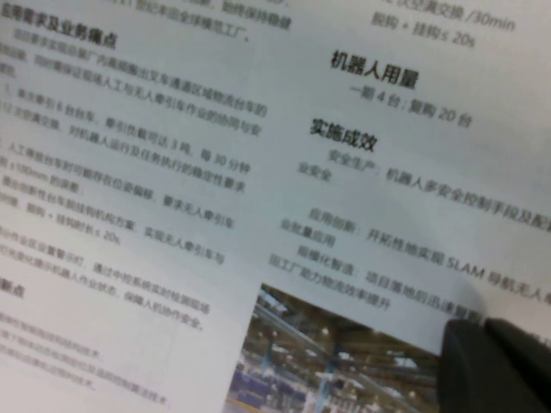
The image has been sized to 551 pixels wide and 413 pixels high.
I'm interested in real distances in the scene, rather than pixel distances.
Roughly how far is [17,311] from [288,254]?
3.41 inches

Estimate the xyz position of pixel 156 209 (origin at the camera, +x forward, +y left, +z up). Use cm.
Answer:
(14.6, 3.3, 0.2)

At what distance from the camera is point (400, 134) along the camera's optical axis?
126 mm

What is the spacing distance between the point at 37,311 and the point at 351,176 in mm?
102

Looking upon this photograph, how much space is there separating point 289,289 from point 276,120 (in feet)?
0.146

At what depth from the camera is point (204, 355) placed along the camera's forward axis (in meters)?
0.148

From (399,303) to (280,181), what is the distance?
43 millimetres

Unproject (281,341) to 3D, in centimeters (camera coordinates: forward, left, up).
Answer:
(14.1, -0.2, -3.3)

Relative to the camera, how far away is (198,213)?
0.142m

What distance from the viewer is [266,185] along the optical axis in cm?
13.5

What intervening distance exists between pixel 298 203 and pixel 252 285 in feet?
0.085

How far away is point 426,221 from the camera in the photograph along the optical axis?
0.421ft

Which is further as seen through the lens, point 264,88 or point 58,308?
point 58,308

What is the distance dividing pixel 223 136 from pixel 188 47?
0.025m

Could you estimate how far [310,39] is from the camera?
128 millimetres

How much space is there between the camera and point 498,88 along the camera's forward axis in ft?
0.398

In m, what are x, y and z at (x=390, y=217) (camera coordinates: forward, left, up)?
(0.130, -0.029, 0.000)

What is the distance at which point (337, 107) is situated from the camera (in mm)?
128

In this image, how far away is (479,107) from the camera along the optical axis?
0.123 meters

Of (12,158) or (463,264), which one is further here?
(12,158)

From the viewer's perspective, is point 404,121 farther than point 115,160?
No
